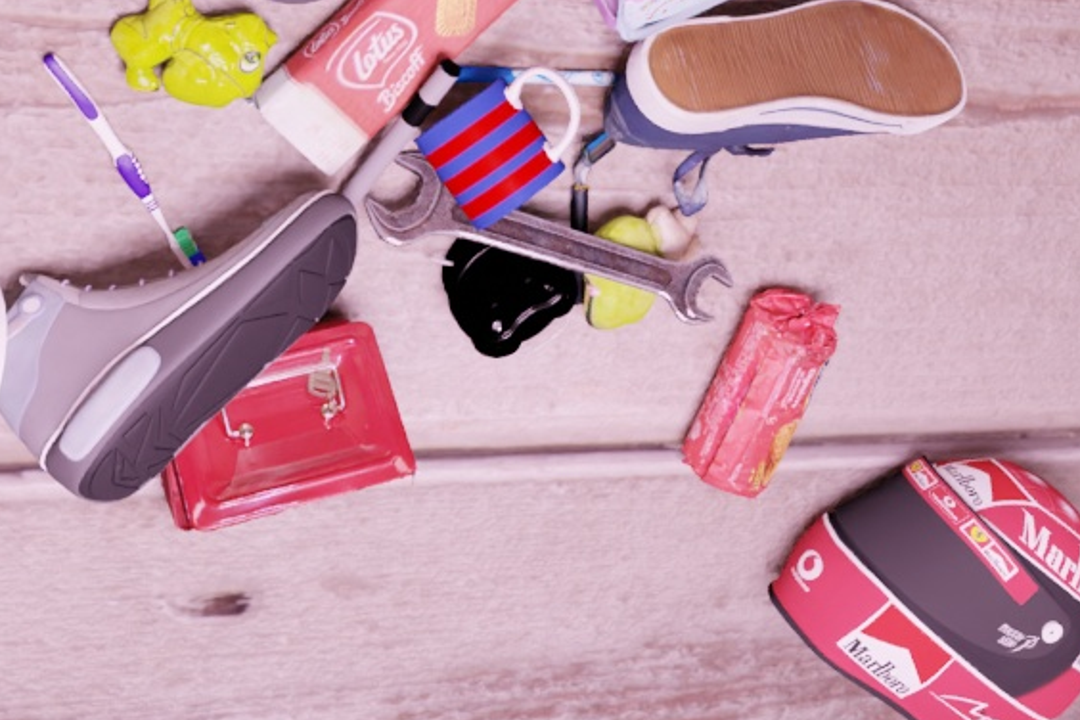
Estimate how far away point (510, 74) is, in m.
1.22
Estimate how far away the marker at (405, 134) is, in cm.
118.1
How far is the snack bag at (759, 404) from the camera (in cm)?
138.4
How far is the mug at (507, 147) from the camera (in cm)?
118.3
